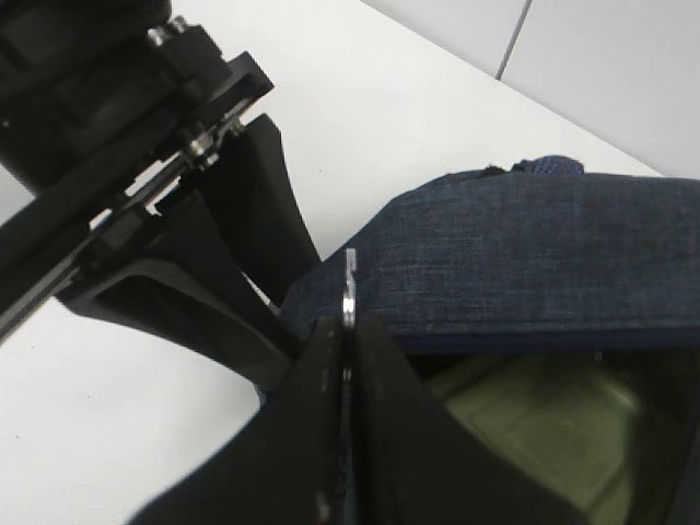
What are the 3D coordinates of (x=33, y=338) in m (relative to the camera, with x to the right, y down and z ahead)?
(-0.198, 0.060, 0.336)

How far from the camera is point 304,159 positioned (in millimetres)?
472

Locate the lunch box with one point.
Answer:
[525,428]

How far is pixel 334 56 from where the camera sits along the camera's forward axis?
595 mm

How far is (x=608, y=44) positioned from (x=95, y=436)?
52.2 centimetres

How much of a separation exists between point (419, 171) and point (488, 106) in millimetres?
139

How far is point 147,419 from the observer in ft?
1.011

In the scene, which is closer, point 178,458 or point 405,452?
point 405,452

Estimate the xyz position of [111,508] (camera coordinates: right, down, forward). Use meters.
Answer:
(-0.123, 0.135, 0.275)

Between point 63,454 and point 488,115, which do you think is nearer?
point 63,454

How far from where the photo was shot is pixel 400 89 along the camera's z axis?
563 mm

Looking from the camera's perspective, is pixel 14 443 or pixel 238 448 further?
pixel 14 443

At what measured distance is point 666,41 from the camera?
46.8cm

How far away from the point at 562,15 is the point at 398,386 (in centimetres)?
53.1

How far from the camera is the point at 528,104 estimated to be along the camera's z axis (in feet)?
1.871

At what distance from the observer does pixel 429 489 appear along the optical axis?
62 millimetres

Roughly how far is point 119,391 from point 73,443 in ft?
0.115

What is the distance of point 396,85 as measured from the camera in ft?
1.862
